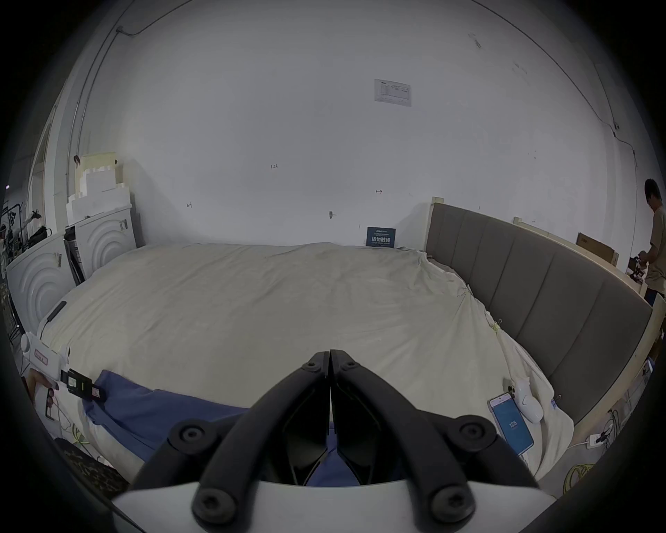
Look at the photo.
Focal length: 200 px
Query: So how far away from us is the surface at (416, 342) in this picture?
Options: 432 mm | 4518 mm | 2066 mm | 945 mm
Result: 432 mm
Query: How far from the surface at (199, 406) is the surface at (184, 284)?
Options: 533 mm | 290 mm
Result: 533 mm
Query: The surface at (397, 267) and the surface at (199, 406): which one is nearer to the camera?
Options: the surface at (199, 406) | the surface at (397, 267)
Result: the surface at (199, 406)
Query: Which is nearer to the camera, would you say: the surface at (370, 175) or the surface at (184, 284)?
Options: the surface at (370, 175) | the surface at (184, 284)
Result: the surface at (184, 284)
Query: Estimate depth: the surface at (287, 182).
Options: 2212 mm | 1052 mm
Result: 1052 mm
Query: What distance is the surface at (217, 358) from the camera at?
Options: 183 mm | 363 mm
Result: 363 mm
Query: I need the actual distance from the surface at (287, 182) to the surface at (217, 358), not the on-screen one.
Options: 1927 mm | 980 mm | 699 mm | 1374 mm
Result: 980 mm
